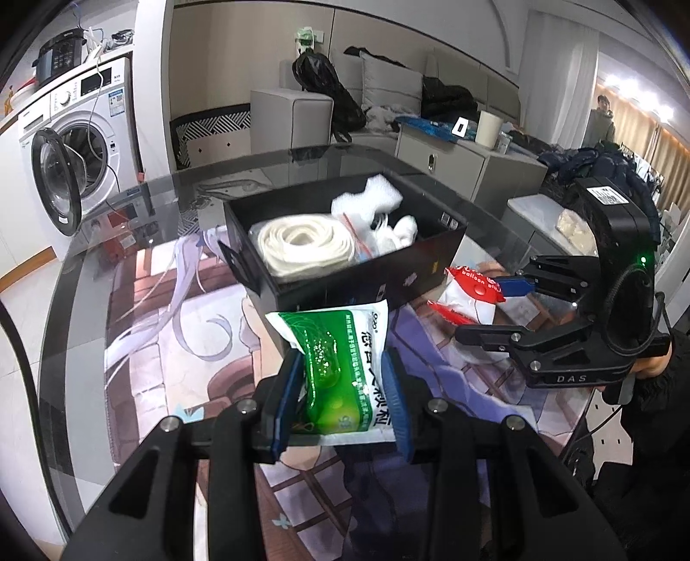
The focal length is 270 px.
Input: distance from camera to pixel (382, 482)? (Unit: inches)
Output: About 5.2in from the camera.
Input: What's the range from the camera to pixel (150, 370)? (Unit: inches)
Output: It's roughly 6.3in from the lens.
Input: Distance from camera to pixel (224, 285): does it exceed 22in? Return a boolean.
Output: False
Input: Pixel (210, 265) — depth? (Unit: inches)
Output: Roughly 9.7in.
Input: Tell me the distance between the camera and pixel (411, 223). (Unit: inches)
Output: Its depth is about 9.6in.
